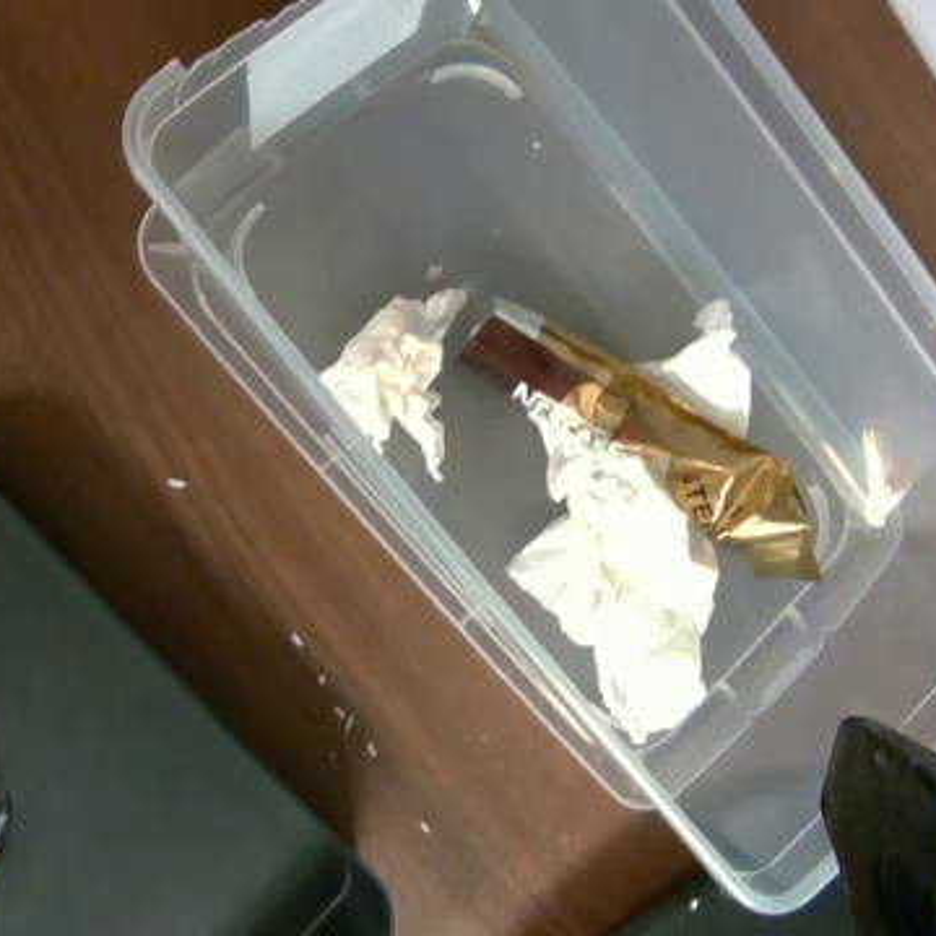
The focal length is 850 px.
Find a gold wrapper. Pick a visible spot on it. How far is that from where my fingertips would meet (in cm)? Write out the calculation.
Where the fingertips would meet: pixel (416, 770), depth ~ 9.5 cm
Gold wrapper: pixel (729, 482), depth ~ 33.0 cm
Ahead = object depth - fingertip depth = 33.0 - 9.5 = 23.5 cm
Right of the fingertips ~ 12.0 cm
Down from the fingertips ~ -2.9 cm
Straight-line distance = sqrt(ahead**2 + right**2 + down**2) = sqrt(23.5**2 + 12.0**2 + (-2.9)**2) = 26.5 cm
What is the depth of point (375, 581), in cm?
34.5
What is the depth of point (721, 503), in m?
0.33
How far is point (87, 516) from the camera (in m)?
0.32
